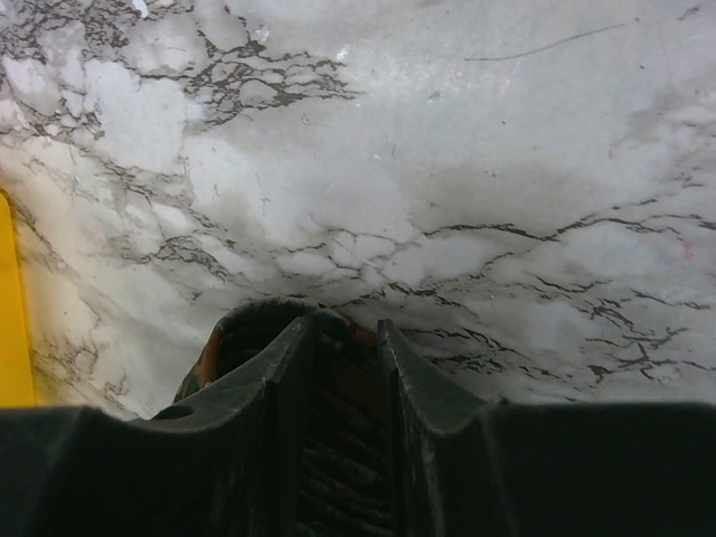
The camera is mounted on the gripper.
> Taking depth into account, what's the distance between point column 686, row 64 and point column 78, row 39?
207 mm
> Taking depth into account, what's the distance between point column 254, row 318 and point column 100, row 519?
136 mm
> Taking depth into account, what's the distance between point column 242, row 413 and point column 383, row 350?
53 mm
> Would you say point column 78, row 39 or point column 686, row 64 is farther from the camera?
Point column 78, row 39
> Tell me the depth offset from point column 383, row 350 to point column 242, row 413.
-46 mm
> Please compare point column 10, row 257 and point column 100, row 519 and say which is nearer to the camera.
Point column 100, row 519
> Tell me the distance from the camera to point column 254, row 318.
170 mm
